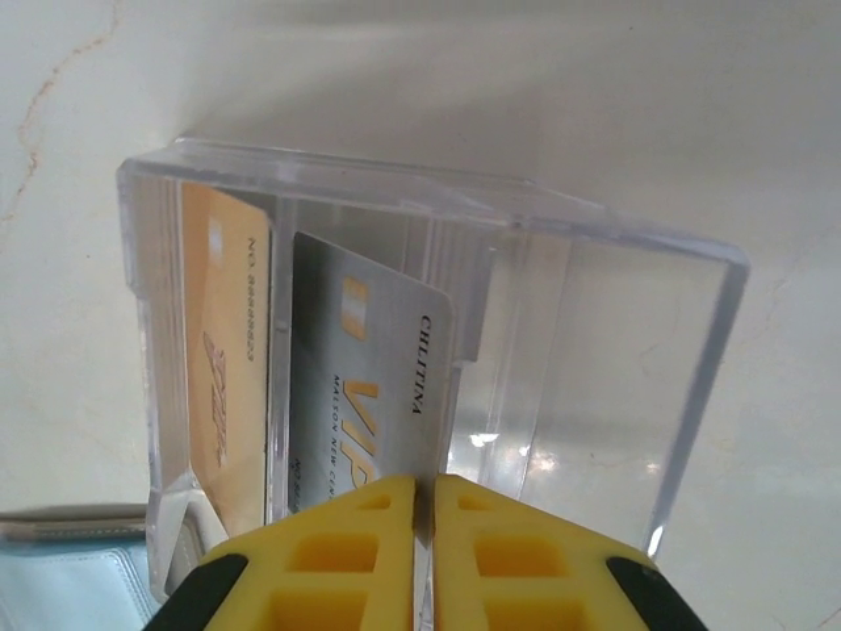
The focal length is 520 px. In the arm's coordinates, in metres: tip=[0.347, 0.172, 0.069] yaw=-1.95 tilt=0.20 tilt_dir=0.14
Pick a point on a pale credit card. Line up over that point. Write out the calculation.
Pale credit card: at (372, 329)
Spot straight below the gripper: (444, 378)
Offset right in the picture ≈ -0.011 m
Offset up in the picture ≈ 0.028 m
Picture right, in the arm's axes = (cos(yaw), sin(yaw)) = (cos(-1.95), sin(-1.95)) = (-0.370, -0.929)
Picture up, in the arm's axes = (-sin(yaw), cos(yaw)) = (0.929, -0.370)
Move = offset right · picture right + offset up · picture up = -0.011 · (-0.370, -0.929) + 0.028 · (0.929, -0.370) = (0.030, 0.000) m
Target = tip + move = (0.347, 0.172) + (0.030, 0.000) = (0.377, 0.172) m
Distance to move = √(0.030² + 0.000²) = 0.030 m
Already lined up (within 0.02 m)? 0.030 ≥ 0.02, so no
